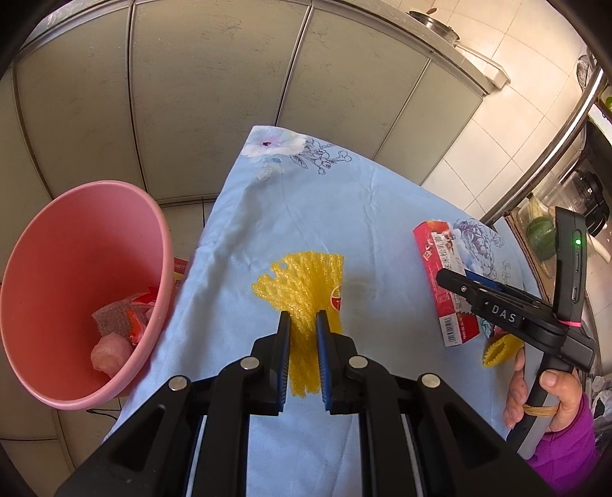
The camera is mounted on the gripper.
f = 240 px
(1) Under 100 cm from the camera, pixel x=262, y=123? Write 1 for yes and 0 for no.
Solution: 1
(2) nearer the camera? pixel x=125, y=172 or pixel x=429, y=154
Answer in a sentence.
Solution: Pixel x=125, y=172 is closer.
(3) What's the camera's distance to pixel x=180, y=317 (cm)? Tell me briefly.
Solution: Roughly 13.9 cm from the viewpoint.
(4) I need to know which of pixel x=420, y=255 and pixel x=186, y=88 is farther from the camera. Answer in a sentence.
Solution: Pixel x=186, y=88 sits farther back.
